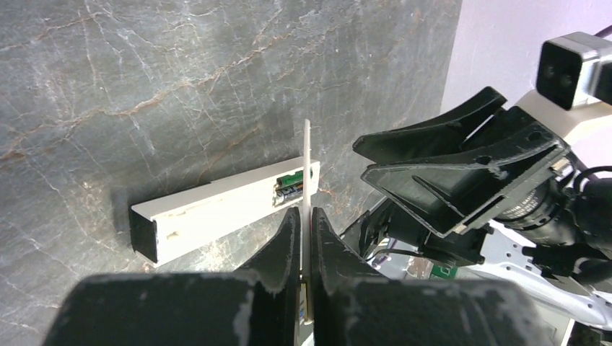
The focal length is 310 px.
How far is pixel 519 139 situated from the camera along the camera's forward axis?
0.205 meters

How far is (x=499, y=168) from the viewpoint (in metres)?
0.209

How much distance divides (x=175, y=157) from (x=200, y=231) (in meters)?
0.044

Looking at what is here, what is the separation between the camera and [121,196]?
157mm

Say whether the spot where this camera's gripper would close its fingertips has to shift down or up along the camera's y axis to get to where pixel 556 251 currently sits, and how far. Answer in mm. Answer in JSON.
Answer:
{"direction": "down", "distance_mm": 53}

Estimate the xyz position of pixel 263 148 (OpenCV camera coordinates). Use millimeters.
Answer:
(-36, -20, 236)

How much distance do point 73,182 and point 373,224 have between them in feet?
1.317

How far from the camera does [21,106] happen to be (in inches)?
4.58

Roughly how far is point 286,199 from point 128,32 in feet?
0.477

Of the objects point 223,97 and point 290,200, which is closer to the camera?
point 223,97

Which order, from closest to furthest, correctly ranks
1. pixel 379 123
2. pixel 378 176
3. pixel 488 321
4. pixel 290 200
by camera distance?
pixel 488 321 → pixel 378 176 → pixel 290 200 → pixel 379 123

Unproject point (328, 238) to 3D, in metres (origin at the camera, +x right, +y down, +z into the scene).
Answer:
(0.006, 0.021, 0.101)

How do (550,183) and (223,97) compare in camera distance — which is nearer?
(223,97)

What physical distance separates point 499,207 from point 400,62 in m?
0.258

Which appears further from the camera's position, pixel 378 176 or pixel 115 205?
pixel 378 176

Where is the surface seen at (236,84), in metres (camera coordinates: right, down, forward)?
(-0.048, -0.057, 0.198)

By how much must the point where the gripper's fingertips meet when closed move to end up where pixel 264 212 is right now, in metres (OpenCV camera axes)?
(-0.031, 0.009, 0.072)

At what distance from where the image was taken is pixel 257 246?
0.263 meters

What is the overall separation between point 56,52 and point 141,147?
0.172 ft

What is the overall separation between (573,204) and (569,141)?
0.066m

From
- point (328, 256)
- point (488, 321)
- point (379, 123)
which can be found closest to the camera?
point (488, 321)

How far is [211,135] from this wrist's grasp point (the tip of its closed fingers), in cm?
8.5

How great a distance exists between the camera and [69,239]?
0.466 feet

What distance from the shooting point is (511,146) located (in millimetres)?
205

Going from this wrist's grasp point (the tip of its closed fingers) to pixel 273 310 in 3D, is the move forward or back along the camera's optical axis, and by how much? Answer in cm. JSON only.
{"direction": "back", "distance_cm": 10.4}

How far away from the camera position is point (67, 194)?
0.136 m

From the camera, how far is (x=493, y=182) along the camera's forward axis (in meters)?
0.218
